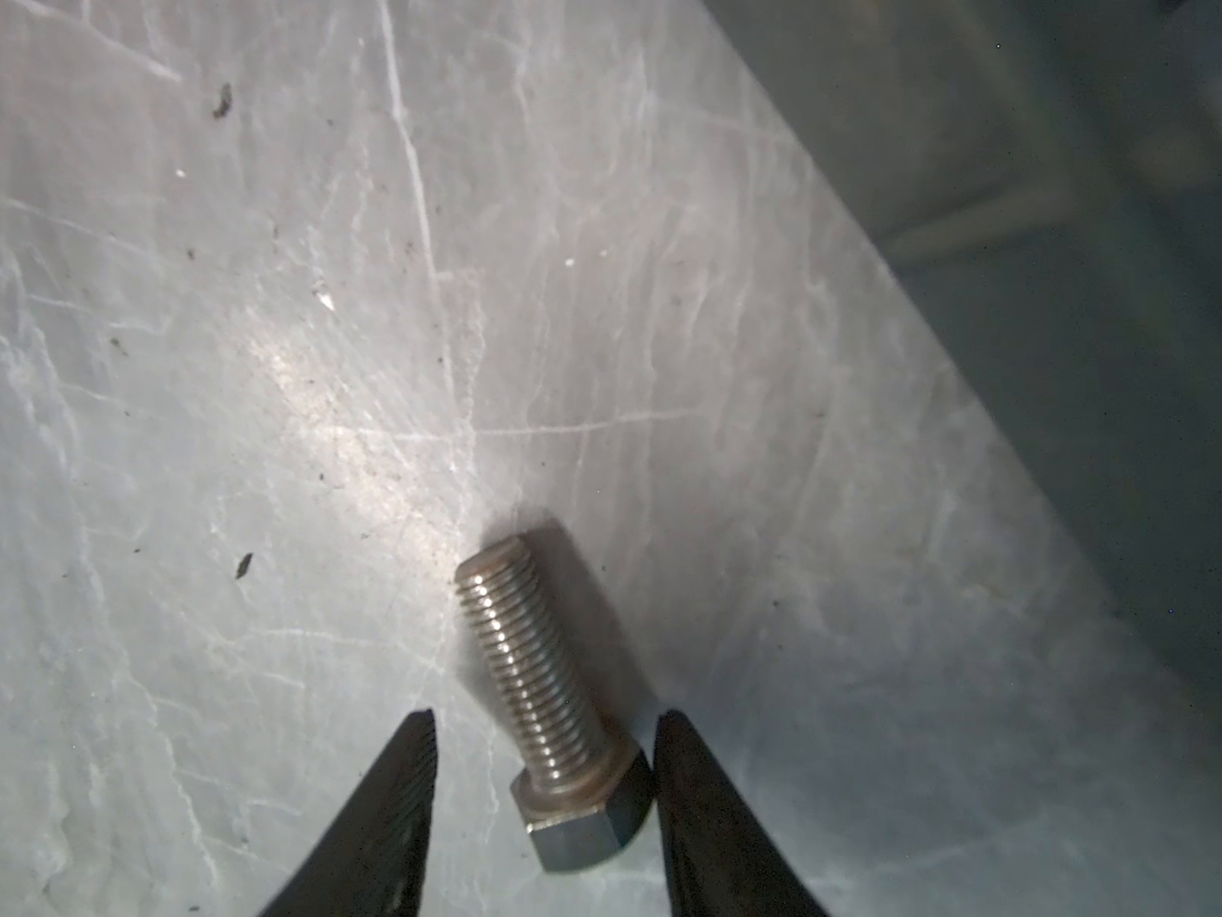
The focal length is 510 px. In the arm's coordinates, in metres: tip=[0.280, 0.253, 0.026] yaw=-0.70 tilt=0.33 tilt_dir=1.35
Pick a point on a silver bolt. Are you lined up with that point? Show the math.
Silver bolt: at (583, 785)
Spot straight below the gripper: (538, 738)
Error right in the image ≈ 0.009 m
Error up in the image ≈ -0.001 m
Image right, in the arm's axes = (cos(yaw), sin(yaw)) = (cos(-0.70), sin(-0.70)) = (0.765, -0.644)
Image up, in the arm's axes = (-sin(yaw), cos(yaw)) = (0.644, 0.765)
Move = error right × image right + error up × image up = 0.009 × (0.765, -0.644) + (-0.001) × (0.644, 0.765) = (0.006, -0.007) m
New position = tip + move = (0.280, 0.253) + (0.006, -0.007) = (0.286, 0.246) m
Distance to move = √(0.006² + (-0.007)²) = 0.009 m
Lined up (within 0.02 m)? 0.009 < 0.02, so yes
